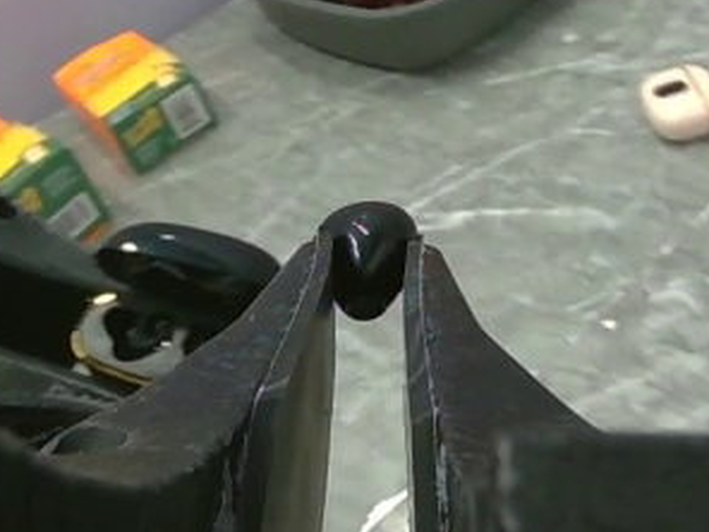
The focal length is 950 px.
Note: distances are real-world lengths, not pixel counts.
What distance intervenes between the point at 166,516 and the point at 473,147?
1.815 ft

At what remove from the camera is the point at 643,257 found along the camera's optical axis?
48.5cm

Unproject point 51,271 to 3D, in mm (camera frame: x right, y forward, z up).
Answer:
(-81, 260, -1)

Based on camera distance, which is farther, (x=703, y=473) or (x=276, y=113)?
(x=276, y=113)

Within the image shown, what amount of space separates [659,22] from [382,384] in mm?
328

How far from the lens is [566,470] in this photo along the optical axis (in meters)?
0.034

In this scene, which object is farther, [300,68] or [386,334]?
[300,68]

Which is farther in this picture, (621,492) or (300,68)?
(300,68)

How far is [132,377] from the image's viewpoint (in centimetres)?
24.7

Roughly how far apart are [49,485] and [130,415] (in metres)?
0.045

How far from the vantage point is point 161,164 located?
2.249 ft

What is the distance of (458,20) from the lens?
62.7cm

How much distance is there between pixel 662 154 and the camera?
532 mm

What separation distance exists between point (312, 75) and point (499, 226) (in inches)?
9.48

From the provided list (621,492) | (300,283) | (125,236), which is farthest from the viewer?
(125,236)

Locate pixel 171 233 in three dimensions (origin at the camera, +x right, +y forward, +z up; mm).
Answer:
(-46, 241, 9)

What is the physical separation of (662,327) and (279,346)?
1.252 feet

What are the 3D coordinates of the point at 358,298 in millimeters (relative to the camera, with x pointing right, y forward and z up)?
(1, 149, -5)

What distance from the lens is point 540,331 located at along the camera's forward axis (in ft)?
1.553

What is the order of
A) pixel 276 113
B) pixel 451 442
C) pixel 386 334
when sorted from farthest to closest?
pixel 276 113 > pixel 386 334 > pixel 451 442

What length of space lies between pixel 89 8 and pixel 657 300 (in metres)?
0.566

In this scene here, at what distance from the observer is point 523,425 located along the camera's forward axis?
8.0cm

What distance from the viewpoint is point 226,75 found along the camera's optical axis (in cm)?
74.8
